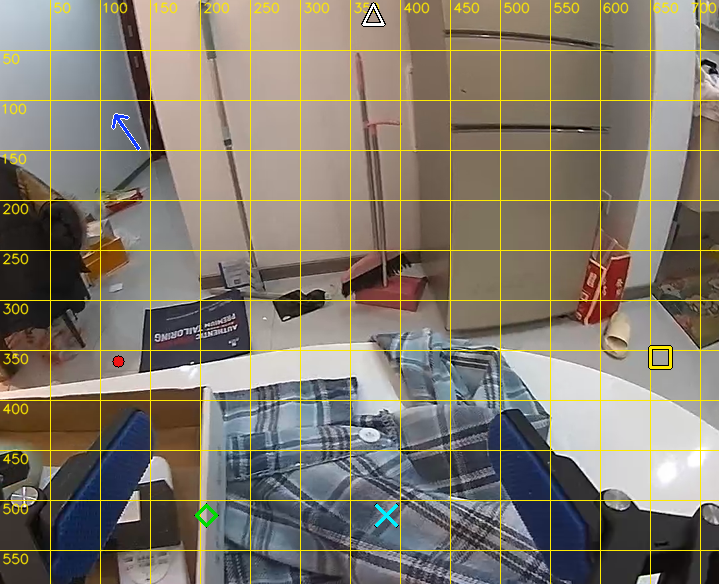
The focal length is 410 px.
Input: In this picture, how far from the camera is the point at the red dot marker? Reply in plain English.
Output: The camera sees the point at the red dot marker at a depth of 1.37 m.
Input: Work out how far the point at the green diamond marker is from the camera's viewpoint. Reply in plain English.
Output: Seen from the camera, the point at the green diamond marker lies at a depth of 0.17 m.
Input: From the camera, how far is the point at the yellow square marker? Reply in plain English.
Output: The point at the yellow square marker has a depth from the camera of 1.20 m.
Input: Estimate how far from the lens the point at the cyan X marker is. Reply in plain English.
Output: The distance from the camera to the point at the cyan X marker comes out to 0.18 m.
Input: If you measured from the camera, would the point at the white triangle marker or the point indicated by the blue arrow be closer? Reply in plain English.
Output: Between the point indicated by the blue arrow and the point at the white triangle marker, the nearer to the camera turns out to be the point at the white triangle marker.
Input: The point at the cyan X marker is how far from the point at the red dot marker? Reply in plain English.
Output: The straight-line distance between the point at the red dot marker and the point at the cyan X marker is 1.52 m.
